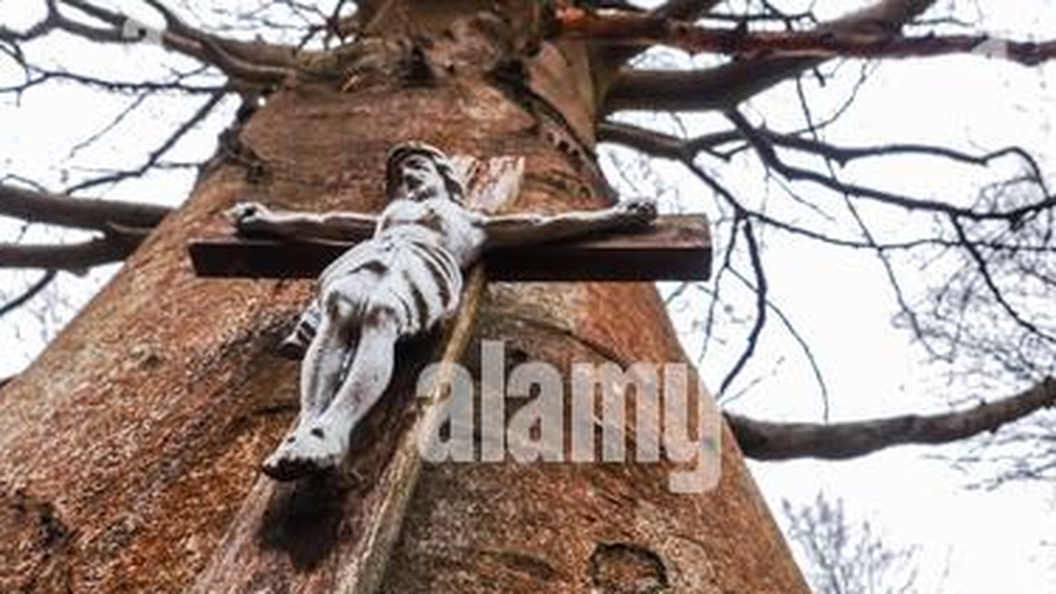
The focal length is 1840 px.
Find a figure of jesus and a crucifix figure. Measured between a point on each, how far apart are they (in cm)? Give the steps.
Figure of jesus: pixel (390, 291), depth ~ 95.2 cm
Crucifix figure: pixel (339, 527), depth ~ 83.8 cm
Offset across the image ~ 11.8 cm
Depth offset = 95.2 - 83.8 = 11.4 cm
Total distance = sqrt(offset across the image**2 + depth offset**2) = sqrt(11.8**2 + 11.4**2) = 16.4 cm
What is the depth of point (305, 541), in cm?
82.9
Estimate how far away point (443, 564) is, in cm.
89.0
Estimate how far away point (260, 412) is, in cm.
100.6
